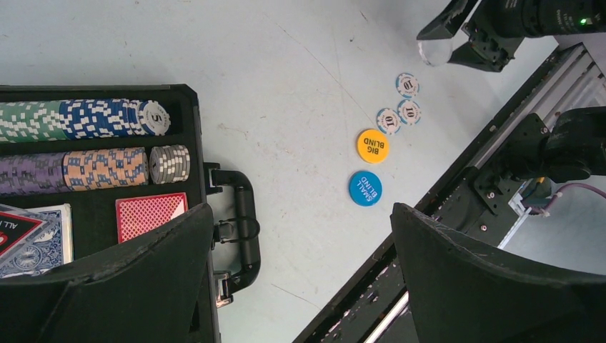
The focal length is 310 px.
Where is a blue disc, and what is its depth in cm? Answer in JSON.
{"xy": [364, 185], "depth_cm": 43.7}
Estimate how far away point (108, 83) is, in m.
0.37
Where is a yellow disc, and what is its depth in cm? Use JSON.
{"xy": [373, 143], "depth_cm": 44.9}
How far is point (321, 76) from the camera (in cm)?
44.4
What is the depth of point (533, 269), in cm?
7.1
